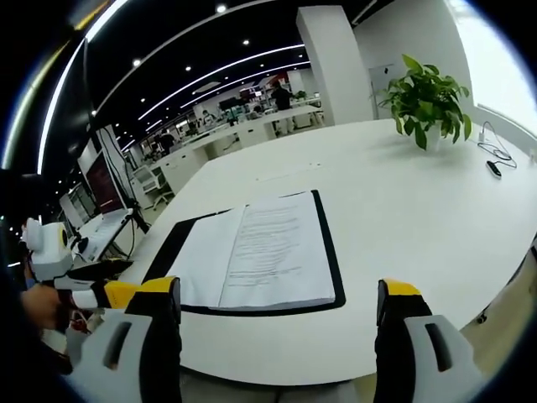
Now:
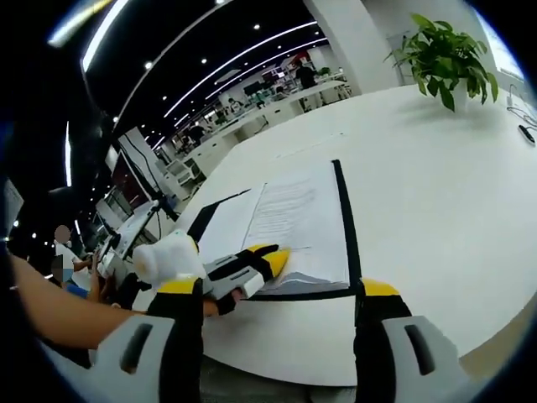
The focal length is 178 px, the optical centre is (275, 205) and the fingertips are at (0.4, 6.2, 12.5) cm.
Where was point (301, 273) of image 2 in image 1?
[286, 291]
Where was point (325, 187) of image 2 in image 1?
[307, 216]
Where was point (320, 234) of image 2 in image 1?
[304, 257]
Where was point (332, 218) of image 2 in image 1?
[314, 243]
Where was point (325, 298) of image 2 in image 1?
[310, 312]
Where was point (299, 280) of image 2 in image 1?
[285, 297]
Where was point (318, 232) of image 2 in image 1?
[301, 255]
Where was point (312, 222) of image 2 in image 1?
[296, 246]
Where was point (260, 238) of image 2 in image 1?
[244, 259]
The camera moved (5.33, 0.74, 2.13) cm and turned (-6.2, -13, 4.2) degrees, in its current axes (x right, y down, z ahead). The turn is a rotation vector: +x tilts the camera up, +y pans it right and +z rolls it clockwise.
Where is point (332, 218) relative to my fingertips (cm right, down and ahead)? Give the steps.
Match in image 1: (314, 243)
Lens distortion: small
Without the rotation = (314, 243) rotated by (6.2, 13, -4.2) degrees = (361, 221)
Shift in x = 361 - 332 = 29 px
Pixels from centre = 361 - 275 = 86 px
Depth = (focal length * move right - pixels from centre * move ahead) / shift = (178 * 5.33 - 86 * 2.13) / 29 = (948.74 - 183.18) / 29 = 765.56 / 29 = 26.4 cm
Right of the camera ~ 8.8 cm
Down from the camera ~ 2.0 cm
Offset = (right, down, depth) - fingertips = (8.8, 2.0, 26.4) - (0.4, 6.2, 12.5) = (8.4, -4.2, 13.9) cm
If I closed now, would that point be between the fingertips? no
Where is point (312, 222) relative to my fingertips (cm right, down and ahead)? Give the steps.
Match in image 1: (296, 246)
Lens distortion: small
Without the rotation = (296, 246) rotated by (6.2, 13, -4.2) degrees = (340, 225)
Shift in x = 340 - 312 = 28 px
Pixels from centre = 340 - 275 = 65 px
Depth = (focal length * move right - pixels from centre * move ahead) / shift = (178 * 5.33 - 65 * 2.13) / 28 = (948.74 - 138.45) / 28 = 810.29 / 28 = 28.9 cm
Right of the camera = (x - centre x) * depth / focal length = (312 - 275) * 28.9 / 178 = 6.0 cm
Down from the camera = (y - centre y) * depth / focal length = (222 - 205) * 28.9 / 178 = 2.8 cm
Offset = (right, down, depth) - fingertips = (6.0, 2.8, 28.9) - (0.4, 6.2, 12.5) = (5.6, -3.4, 16.4) cm
If I closed now, would that point be between the fingertips? no
